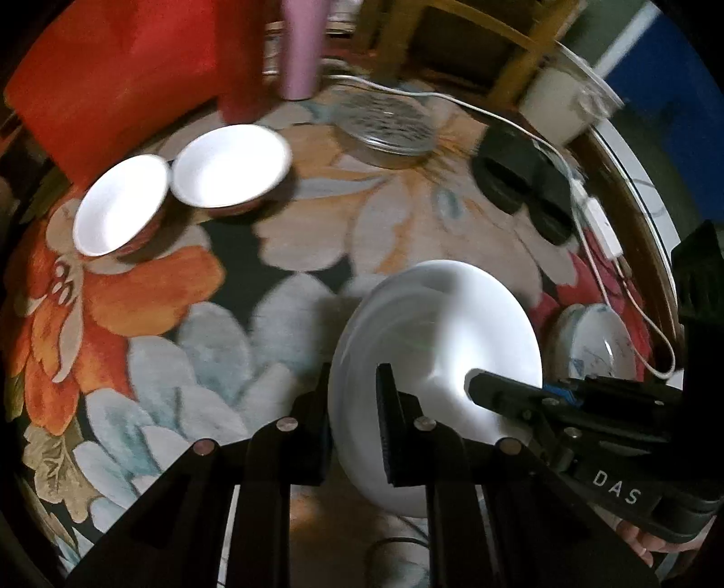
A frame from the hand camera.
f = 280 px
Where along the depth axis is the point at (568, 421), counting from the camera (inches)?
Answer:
3.2 inches
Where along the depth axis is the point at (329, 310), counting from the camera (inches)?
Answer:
9.4 inches
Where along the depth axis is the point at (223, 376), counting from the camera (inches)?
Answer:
7.8 inches
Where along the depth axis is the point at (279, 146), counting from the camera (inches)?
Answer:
9.0 inches
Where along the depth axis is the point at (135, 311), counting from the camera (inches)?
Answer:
7.6 inches
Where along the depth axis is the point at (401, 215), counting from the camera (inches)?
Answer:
11.4 inches
